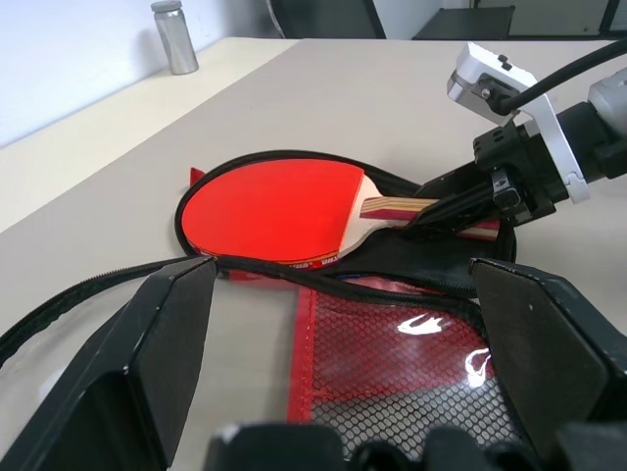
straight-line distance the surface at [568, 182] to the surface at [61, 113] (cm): 64.9
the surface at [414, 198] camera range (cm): 28.7
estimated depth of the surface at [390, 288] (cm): 24.0
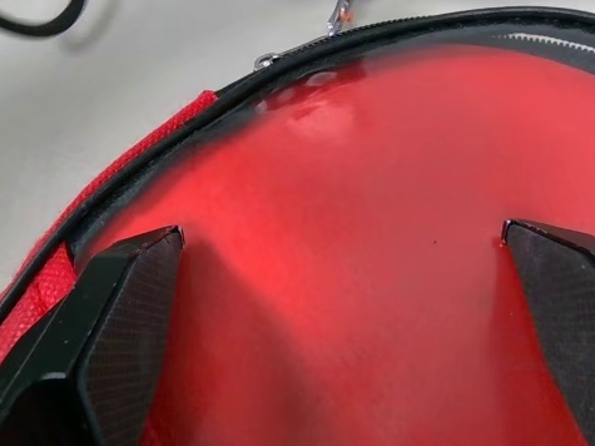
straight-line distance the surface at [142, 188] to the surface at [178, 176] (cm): 0.8
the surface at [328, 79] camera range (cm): 12.1
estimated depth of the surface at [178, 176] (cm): 10.9
